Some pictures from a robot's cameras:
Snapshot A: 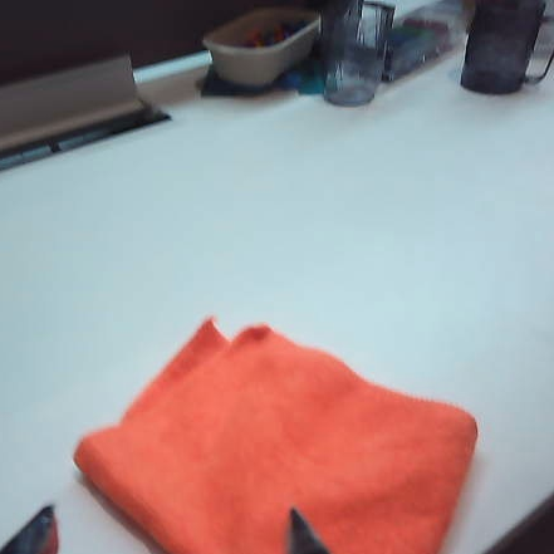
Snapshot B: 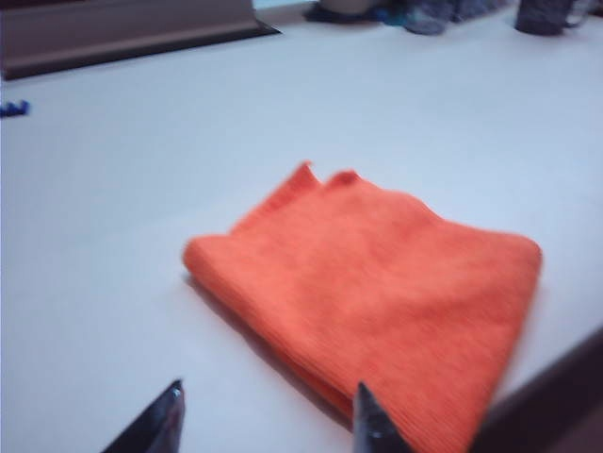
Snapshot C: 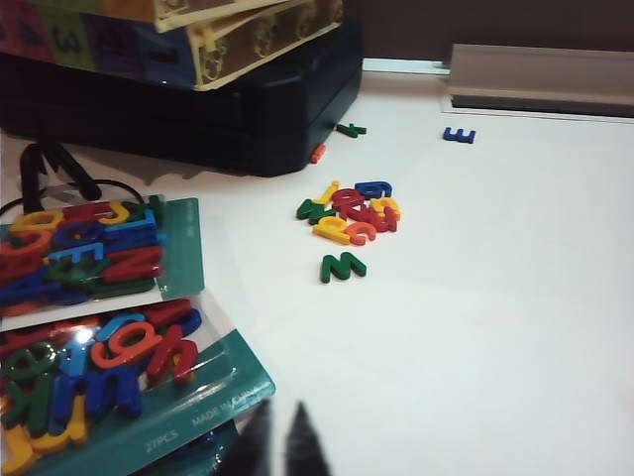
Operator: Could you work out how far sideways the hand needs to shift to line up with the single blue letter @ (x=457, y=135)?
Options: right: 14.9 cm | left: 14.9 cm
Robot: right: 14.9 cm
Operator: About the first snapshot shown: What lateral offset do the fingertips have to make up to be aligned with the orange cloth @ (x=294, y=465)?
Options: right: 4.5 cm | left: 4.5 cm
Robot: right: 4.5 cm
